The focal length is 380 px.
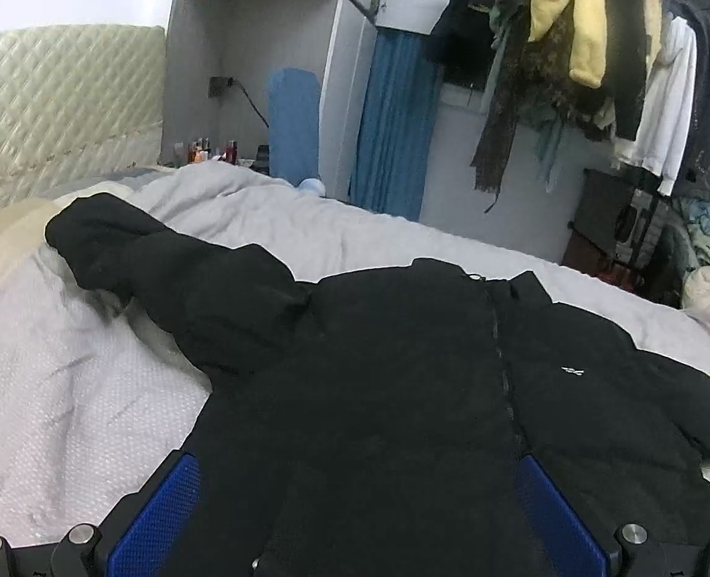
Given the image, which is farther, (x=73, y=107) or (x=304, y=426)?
(x=73, y=107)

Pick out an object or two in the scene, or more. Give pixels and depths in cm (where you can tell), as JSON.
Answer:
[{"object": "yellow coat", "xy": [589, 16]}, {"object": "black jacket", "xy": [397, 391], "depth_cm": 34.3}, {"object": "blue curtain", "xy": [397, 126], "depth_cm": 201.0}, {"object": "quilted headboard", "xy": [10, 108]}]

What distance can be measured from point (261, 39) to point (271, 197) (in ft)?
2.872

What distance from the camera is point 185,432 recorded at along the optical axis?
29.1 cm

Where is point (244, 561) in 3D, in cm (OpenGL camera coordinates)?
(-6.9, -16.3, -18.0)

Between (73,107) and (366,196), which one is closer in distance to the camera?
(73,107)

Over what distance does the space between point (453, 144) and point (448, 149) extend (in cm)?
4.6

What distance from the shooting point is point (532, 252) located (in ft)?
7.548

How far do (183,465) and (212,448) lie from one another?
7.52 inches

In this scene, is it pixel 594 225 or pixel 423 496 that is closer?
pixel 423 496

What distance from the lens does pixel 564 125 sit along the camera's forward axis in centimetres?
143.5

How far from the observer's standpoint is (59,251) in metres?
0.409

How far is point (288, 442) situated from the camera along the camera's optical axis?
27.5 centimetres

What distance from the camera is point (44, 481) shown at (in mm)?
192

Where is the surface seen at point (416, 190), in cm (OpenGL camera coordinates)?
(36.2, 59.1, -219.0)

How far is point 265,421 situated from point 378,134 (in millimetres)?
2026

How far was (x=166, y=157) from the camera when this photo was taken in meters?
1.171

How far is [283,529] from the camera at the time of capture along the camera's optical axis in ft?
0.674
